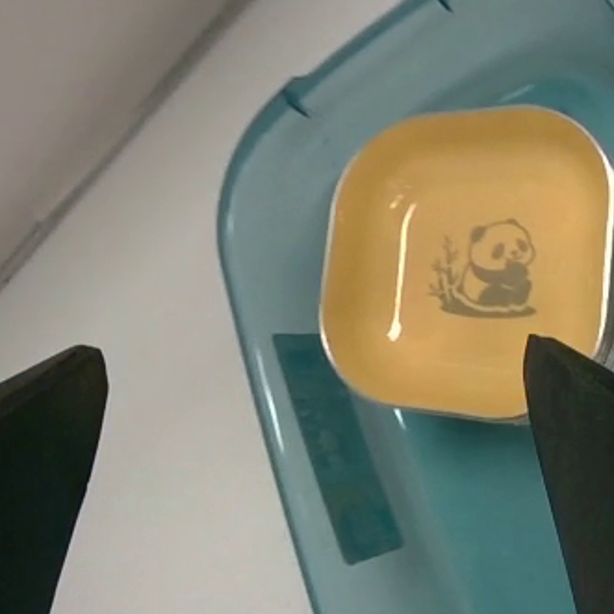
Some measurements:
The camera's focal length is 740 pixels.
Determine whether the yellow-orange plate at [475, 262] is down or up from the teal label strip in the image.
Answer:
up
Moving the yellow-orange plate at [475, 262] toward the teal label strip: is that a move to the left or to the right in this view?
Answer:
left
